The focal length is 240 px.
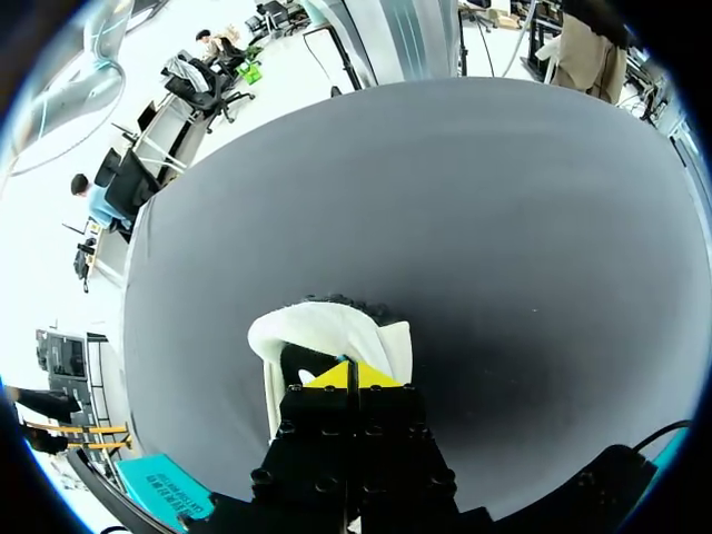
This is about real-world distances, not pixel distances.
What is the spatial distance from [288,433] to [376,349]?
64 mm

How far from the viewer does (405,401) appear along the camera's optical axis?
0.079 metres

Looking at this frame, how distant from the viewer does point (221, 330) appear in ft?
0.844

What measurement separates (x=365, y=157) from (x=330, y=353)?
0.226 metres

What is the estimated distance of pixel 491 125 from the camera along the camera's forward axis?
0.687 ft

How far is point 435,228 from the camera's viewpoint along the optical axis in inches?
8.05

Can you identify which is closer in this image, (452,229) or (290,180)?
(452,229)

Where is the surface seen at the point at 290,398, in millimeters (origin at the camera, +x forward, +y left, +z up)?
(78, 24, -48)

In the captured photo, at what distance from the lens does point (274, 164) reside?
300mm

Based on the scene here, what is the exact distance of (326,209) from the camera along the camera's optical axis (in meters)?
0.248

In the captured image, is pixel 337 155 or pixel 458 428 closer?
pixel 458 428

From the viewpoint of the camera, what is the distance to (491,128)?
20.9 cm

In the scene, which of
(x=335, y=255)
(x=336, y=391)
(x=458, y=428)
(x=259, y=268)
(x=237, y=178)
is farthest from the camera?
(x=237, y=178)

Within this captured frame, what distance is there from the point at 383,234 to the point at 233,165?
30.8 cm

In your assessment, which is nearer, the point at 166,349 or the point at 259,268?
the point at 259,268

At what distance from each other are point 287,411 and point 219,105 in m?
2.948

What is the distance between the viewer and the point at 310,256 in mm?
239

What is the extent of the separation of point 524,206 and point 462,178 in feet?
0.231

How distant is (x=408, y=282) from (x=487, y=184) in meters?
0.130

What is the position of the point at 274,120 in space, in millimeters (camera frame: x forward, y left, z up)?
(339, 143, 272)

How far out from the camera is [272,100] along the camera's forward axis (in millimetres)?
1759

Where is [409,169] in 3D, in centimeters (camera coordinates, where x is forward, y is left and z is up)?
(22.8, -5.9, 10.9)

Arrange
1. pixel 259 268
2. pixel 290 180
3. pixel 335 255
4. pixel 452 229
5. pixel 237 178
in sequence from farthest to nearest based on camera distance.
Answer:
pixel 237 178 → pixel 290 180 → pixel 259 268 → pixel 335 255 → pixel 452 229
